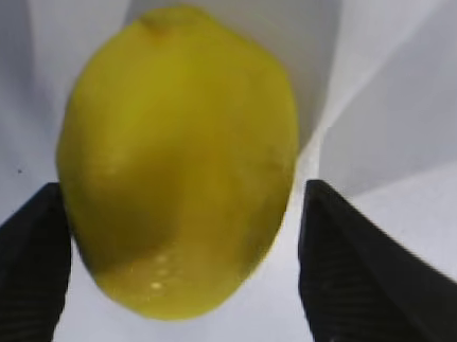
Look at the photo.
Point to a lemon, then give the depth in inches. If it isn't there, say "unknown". (178, 207), 4 inches
